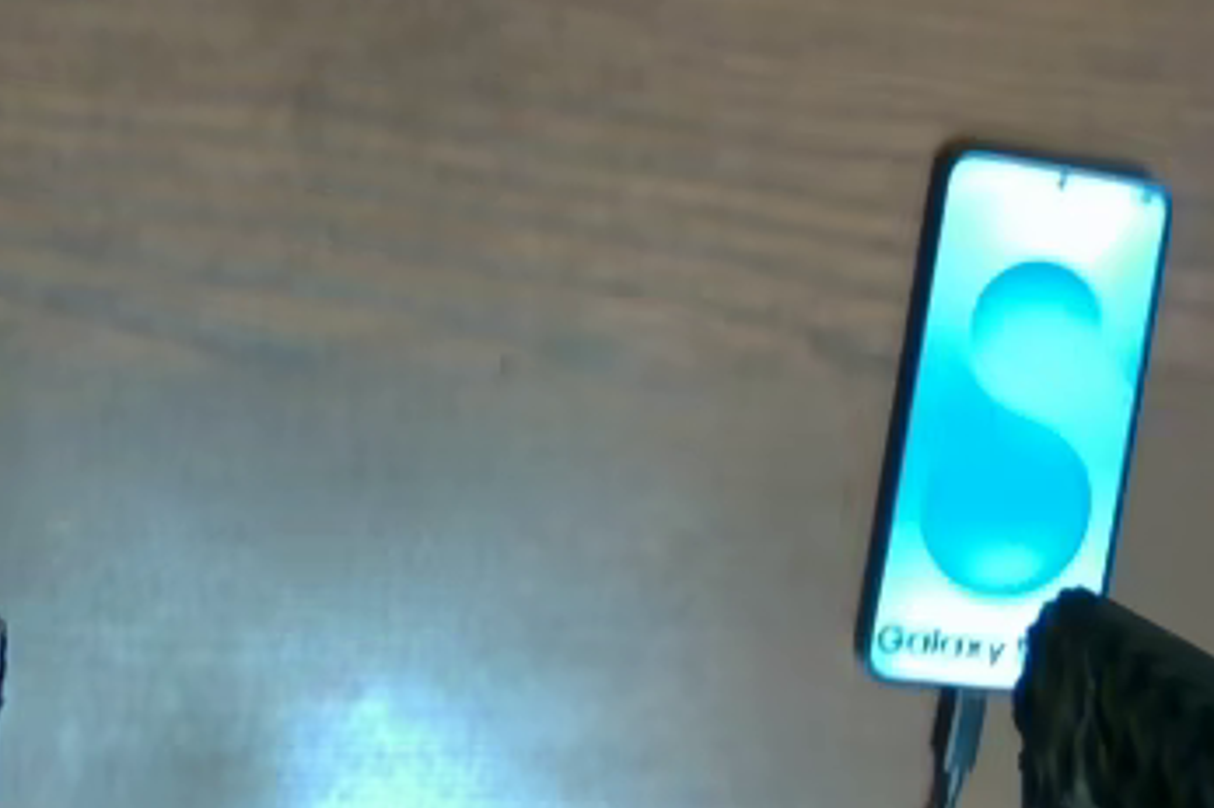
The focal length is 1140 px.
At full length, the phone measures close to 16 cm.
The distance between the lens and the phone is 33 cm.
